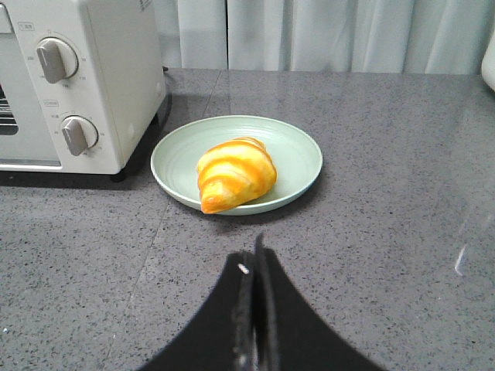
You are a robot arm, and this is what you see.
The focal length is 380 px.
Looking down from my wrist, is the plate @ column 294, row 154 off to my left? -> no
Looking down from my wrist, is the bread @ column 233, row 175 off to my left? -> yes
Going 0.19 m along the direction the fingers point: short of the plate @ column 294, row 154 still? -> yes
Distance of the bread @ column 233, row 175 from the lens? (Unit: m) -> 0.357 m
